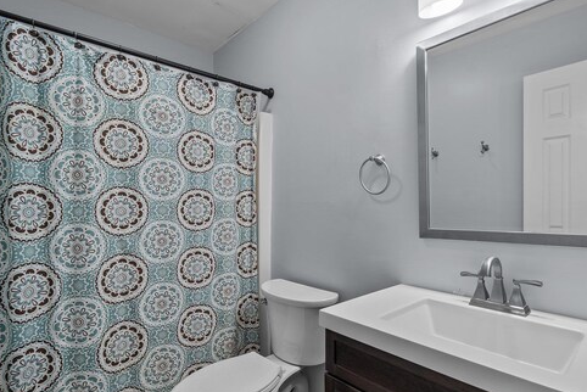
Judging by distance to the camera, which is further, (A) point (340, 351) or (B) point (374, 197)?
(B) point (374, 197)

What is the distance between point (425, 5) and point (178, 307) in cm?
175

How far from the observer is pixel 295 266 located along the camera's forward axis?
1883 millimetres

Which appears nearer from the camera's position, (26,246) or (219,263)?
(26,246)

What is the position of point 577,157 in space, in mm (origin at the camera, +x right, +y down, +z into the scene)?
(834, -111, 908)

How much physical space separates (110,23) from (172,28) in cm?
39

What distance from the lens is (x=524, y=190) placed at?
1021 millimetres

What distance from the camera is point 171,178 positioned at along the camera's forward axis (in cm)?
177

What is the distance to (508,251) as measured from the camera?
3.38ft

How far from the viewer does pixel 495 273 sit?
992 millimetres

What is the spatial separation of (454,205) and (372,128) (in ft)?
1.70

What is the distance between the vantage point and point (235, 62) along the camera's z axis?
250 cm

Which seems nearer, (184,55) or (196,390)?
(196,390)

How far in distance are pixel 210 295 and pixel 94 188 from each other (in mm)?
798

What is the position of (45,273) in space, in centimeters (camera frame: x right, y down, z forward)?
(-103, 33, 143)

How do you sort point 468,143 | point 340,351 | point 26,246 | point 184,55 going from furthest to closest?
point 184,55 > point 26,246 > point 468,143 > point 340,351

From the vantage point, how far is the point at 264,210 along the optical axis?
6.91ft

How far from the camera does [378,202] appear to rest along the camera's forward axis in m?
1.44

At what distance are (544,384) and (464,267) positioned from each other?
0.60 metres

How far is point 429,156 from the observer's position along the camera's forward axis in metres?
1.26

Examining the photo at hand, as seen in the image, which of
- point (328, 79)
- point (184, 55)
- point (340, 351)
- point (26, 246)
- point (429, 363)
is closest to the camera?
point (429, 363)

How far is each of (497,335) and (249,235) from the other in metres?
1.44

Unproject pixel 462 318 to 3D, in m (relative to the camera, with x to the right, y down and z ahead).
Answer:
(0.56, 0.40, 1.01)
